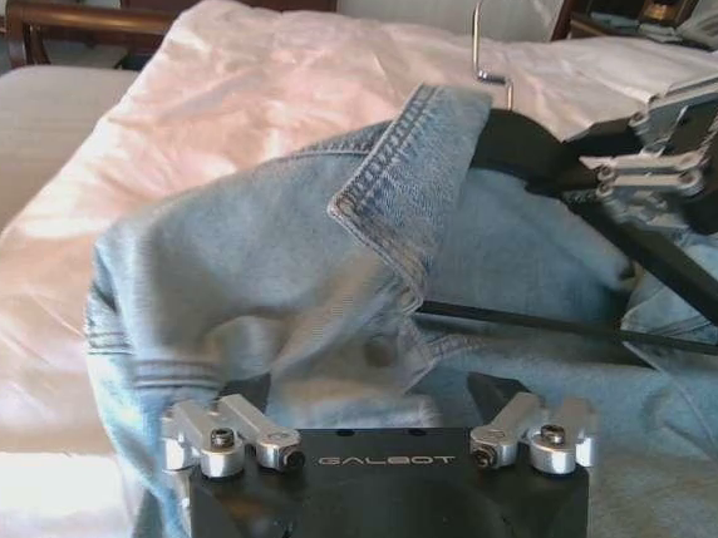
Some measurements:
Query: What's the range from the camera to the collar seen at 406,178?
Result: Depth: 10.2in.
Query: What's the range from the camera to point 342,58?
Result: Depth: 40.8in.
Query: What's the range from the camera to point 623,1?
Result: Depth: 129.3in.
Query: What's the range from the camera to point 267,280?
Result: Depth: 10.3in.
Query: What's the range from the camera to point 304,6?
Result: Depth: 108.1in.
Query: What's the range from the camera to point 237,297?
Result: Depth: 10.1in.
